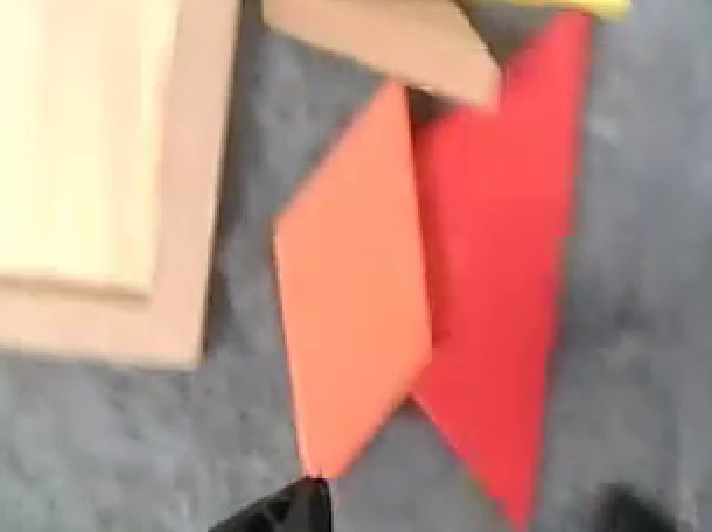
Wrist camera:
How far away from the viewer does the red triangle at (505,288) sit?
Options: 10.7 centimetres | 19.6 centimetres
19.6 centimetres
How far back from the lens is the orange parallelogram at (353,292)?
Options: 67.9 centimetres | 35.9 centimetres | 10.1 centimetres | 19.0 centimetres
19.0 centimetres
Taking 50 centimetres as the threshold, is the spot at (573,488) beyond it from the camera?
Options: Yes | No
No
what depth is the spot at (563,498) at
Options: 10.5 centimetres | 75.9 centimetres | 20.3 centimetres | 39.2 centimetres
20.3 centimetres
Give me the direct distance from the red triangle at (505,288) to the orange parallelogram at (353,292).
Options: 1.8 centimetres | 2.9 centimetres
2.9 centimetres
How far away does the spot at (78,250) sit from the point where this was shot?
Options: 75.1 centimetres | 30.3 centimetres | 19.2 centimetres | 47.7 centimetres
19.2 centimetres
